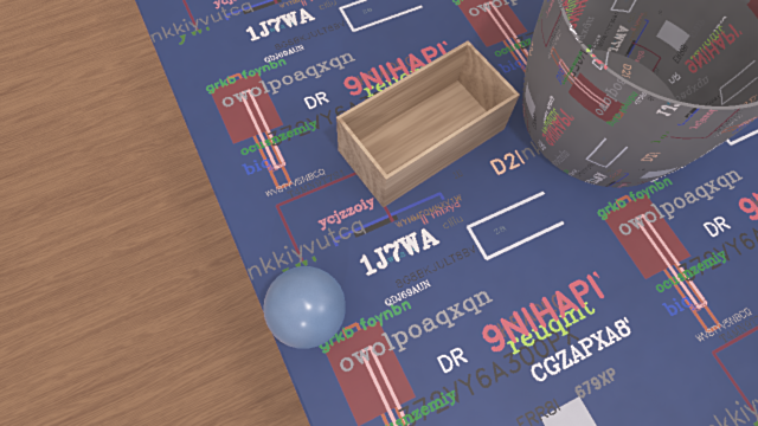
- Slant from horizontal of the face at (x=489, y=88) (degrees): 90
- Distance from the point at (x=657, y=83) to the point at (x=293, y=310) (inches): 15
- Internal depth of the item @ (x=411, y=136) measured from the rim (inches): 2
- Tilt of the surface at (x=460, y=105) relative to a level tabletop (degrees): 0
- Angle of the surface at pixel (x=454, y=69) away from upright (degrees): 0
